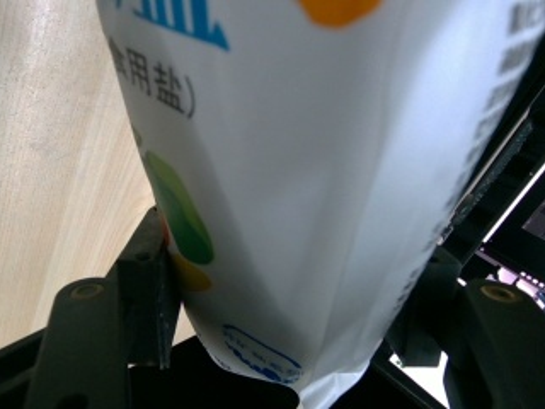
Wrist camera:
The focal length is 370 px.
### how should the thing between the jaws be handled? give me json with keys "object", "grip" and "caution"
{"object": "white plastic bag with printed labels", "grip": "hold it around the body with gentle, even pressure", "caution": "avoid squeezing hard or snagging the plastic, since it could tear and spill"}

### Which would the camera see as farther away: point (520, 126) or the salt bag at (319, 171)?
point (520, 126)

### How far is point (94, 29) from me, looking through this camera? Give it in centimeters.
16.7

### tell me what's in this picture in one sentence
a white plastic bag with chinese writing and colorful printed shapes sits between the black jaws of a gripper, with a light wood surface on the left and dark equipment on the right.

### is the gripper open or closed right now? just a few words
open, around a bag

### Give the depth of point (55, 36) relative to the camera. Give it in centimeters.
15.5

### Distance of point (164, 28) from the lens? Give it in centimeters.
4.7

